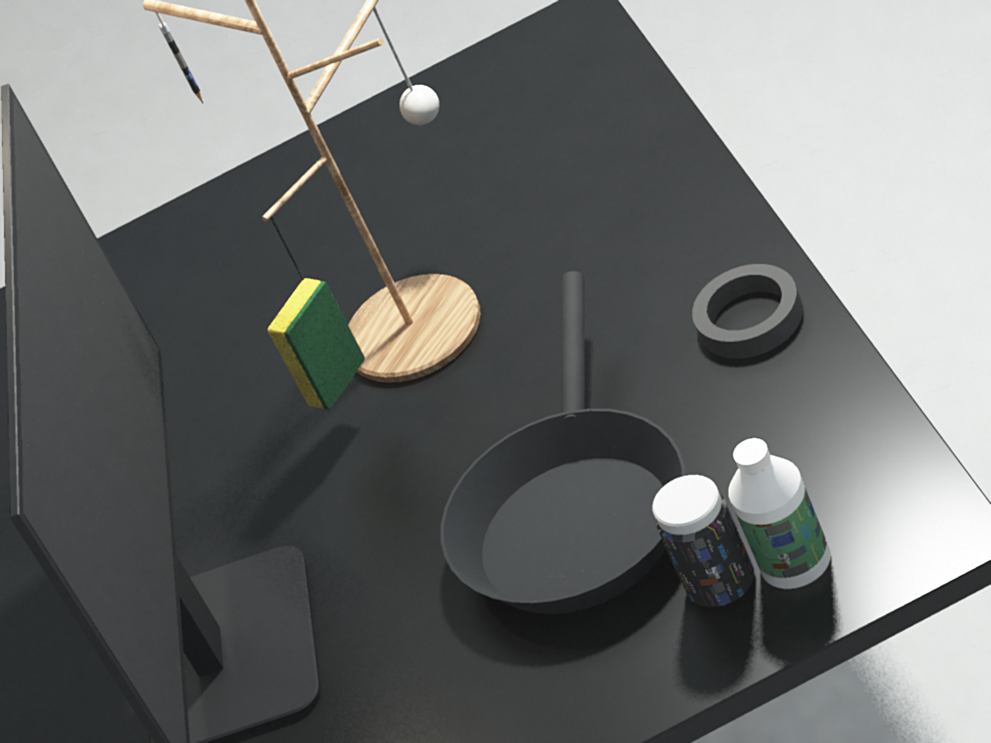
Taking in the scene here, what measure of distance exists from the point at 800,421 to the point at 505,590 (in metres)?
0.321

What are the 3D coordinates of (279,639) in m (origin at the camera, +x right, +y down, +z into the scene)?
(-0.204, 0.254, 3.150)

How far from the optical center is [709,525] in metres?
2.940

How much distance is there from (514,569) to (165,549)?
0.328m

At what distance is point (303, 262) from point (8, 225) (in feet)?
2.242

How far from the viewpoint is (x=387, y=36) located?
3.297 m

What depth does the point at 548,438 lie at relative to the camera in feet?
10.472

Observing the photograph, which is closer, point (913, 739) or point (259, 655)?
point (259, 655)

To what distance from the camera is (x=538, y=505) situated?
3.169 m

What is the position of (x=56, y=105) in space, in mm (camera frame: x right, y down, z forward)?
(-679, -411, 5160)

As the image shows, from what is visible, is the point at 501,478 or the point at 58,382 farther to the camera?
the point at 501,478

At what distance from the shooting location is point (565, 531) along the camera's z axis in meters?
3.133

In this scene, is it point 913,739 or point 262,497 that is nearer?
point 262,497

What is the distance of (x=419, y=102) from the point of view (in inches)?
131.43

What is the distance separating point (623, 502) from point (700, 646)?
0.206m

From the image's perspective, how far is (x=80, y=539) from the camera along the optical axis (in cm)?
277.9

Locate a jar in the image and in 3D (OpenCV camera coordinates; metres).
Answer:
[703,541], at (0.183, 0.150, 2.941)

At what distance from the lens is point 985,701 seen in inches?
146.79

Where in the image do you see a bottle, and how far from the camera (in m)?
[777, 518], 2.930 m
